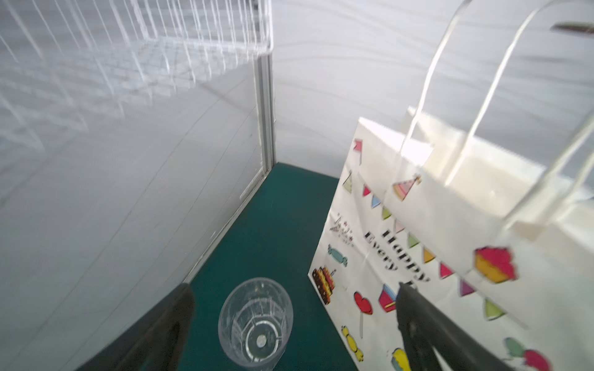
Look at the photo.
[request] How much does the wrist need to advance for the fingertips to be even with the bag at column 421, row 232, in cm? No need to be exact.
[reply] 6 cm.
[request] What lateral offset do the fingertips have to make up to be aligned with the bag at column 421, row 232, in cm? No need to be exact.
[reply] 10 cm right.
